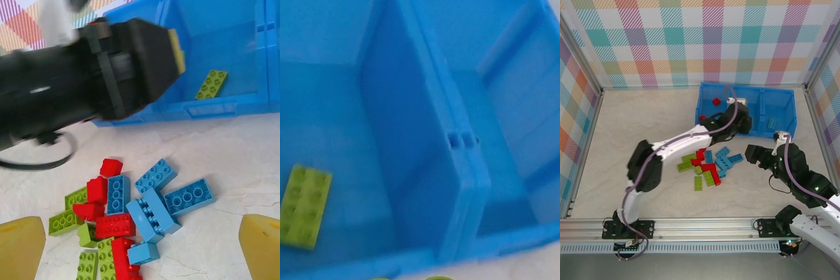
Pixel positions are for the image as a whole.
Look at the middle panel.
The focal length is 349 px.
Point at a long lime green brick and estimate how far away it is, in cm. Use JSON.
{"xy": [302, 206], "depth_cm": 26.5}
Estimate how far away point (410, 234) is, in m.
0.273
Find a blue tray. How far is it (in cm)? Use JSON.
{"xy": [401, 110], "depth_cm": 26.8}
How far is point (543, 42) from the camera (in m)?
0.331
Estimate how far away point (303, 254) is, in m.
0.262
